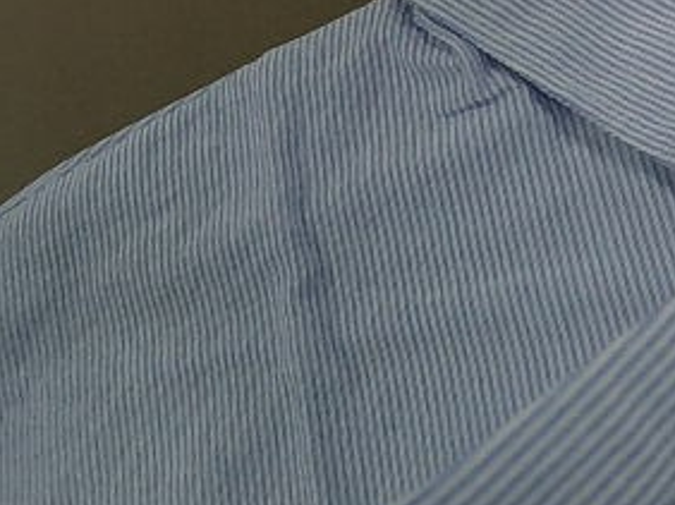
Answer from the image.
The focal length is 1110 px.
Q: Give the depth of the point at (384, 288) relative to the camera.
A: about 32.3 centimeters
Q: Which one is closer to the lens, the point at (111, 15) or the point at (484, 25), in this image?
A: the point at (484, 25)
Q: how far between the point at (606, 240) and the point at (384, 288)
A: about 6.3 centimeters
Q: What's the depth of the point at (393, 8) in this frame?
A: about 34.2 centimeters
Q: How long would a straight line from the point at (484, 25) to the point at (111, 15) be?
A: about 13.3 centimeters
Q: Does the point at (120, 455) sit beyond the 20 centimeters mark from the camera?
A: yes
